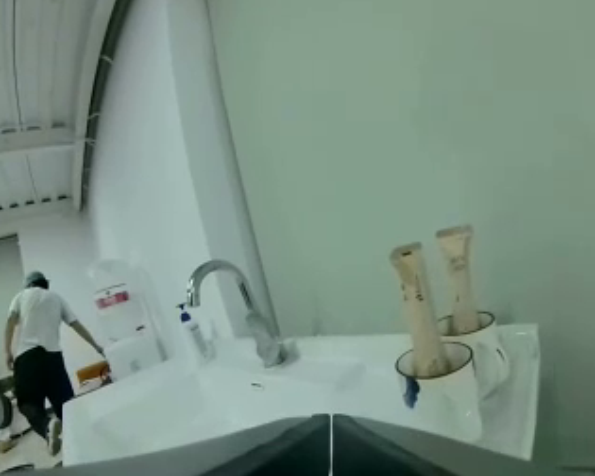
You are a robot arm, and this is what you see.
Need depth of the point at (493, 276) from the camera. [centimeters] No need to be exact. 44
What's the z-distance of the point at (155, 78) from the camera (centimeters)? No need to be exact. 107
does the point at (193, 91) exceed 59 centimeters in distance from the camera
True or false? True.
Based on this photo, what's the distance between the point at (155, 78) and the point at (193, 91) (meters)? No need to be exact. 0.27
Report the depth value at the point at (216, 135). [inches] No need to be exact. 38
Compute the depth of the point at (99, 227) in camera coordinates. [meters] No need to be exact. 2.82
